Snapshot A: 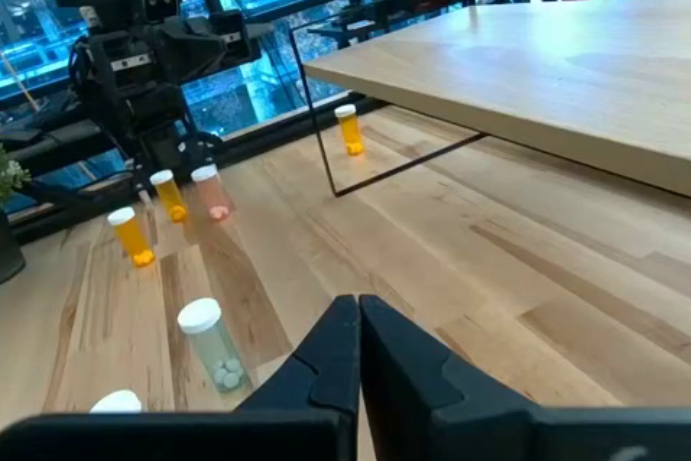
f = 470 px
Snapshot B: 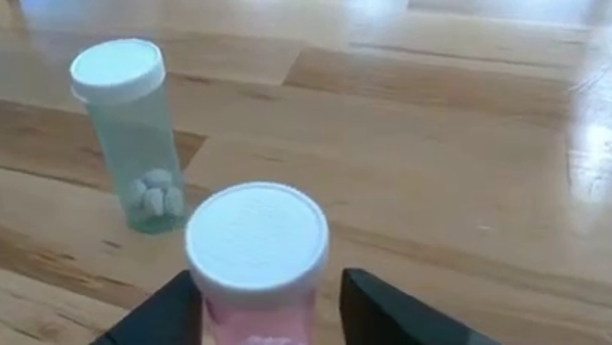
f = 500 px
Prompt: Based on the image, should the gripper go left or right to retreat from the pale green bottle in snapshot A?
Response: Right.

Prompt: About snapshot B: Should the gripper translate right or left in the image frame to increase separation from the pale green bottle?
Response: Right.

